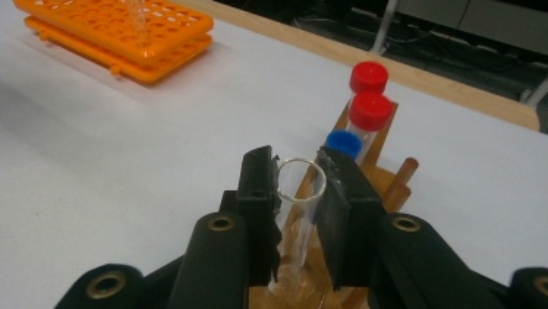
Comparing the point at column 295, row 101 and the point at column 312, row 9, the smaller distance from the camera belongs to the point at column 295, row 101.
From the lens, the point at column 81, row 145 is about 299 mm away.
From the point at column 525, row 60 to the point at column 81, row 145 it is 2230 mm.
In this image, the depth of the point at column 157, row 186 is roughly 275 mm.
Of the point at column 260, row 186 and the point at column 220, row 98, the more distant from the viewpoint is the point at column 220, row 98.
